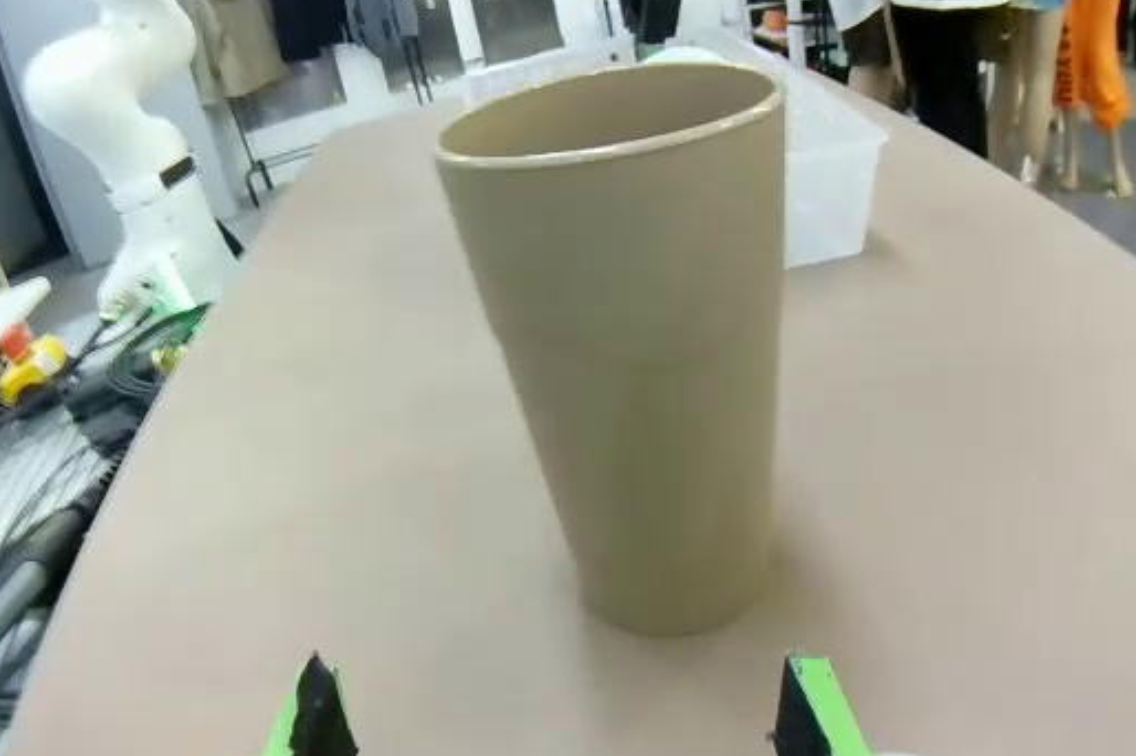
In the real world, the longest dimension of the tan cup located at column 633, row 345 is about 6.7 in.
